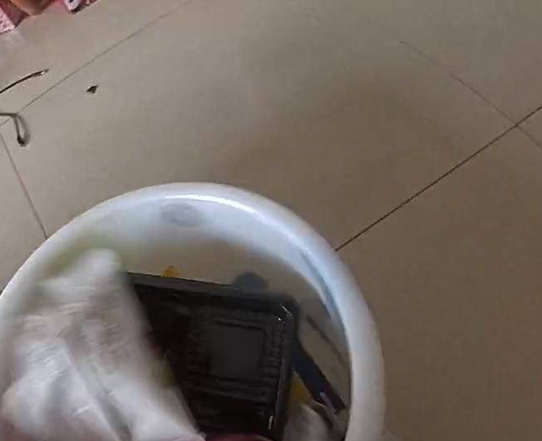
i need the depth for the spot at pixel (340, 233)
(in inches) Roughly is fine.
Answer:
22 inches
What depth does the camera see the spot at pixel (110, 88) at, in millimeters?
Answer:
794 millimeters
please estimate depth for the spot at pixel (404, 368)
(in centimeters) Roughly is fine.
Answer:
47 centimeters
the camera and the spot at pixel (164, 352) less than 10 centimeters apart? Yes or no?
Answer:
no
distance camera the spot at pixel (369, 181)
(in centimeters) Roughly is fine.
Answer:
60 centimeters
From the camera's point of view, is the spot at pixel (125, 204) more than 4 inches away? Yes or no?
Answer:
yes
